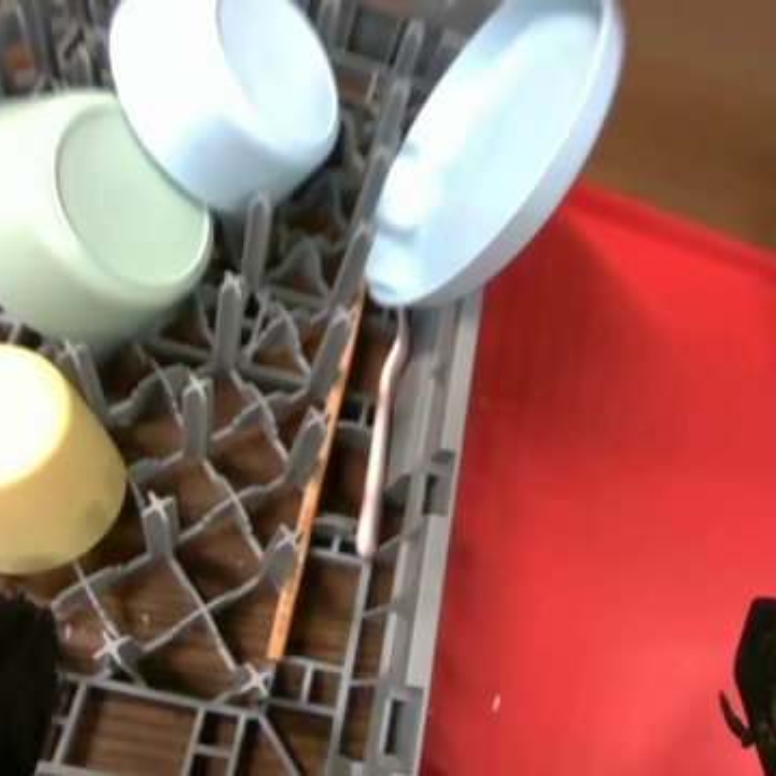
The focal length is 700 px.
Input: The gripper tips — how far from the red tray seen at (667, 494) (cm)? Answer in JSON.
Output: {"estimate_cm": 37.7}
